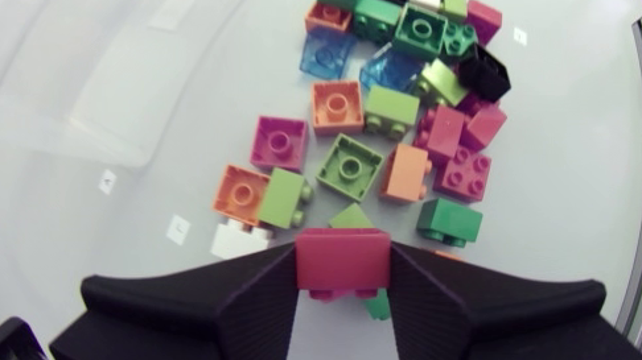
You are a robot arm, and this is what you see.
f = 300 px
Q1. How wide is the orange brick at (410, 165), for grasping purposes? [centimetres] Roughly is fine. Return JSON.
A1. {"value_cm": 2}

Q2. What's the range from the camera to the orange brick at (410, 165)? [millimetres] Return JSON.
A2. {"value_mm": 172}

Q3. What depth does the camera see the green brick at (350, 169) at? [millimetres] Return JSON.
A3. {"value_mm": 190}

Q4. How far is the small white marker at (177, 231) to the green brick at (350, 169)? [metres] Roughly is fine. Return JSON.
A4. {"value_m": 0.13}

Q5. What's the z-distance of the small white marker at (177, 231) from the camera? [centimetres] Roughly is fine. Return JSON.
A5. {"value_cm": 19}

